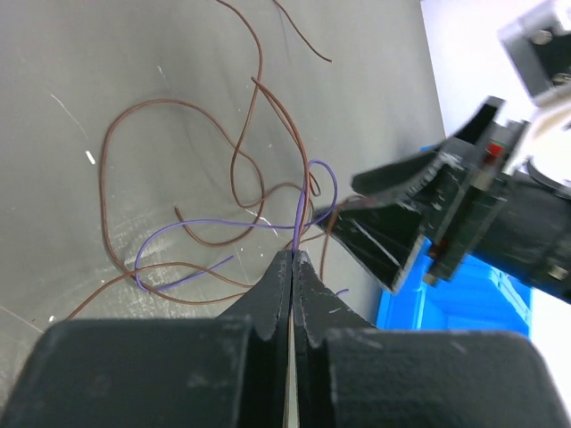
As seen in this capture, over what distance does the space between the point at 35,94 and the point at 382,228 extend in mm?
208

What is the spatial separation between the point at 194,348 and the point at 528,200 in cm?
20.0

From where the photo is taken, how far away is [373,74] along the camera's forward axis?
0.430 metres

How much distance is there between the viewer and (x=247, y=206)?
280mm

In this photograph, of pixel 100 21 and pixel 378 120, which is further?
pixel 378 120

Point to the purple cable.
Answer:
(224, 222)

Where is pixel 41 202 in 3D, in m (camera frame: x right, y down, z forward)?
(-0.131, -0.006, 0.182)

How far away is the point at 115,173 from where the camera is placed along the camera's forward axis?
0.209 meters

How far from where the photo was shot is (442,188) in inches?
6.83

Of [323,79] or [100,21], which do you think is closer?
[100,21]

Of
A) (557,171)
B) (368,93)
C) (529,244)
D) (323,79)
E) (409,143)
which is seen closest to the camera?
(529,244)

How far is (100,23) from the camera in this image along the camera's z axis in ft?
0.678

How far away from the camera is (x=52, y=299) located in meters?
0.183

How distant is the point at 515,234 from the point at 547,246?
1.5 cm

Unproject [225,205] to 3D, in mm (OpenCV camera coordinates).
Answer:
(-49, -7, 265)

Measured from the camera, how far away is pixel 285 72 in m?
0.320

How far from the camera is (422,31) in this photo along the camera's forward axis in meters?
0.547

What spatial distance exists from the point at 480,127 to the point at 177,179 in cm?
20.0
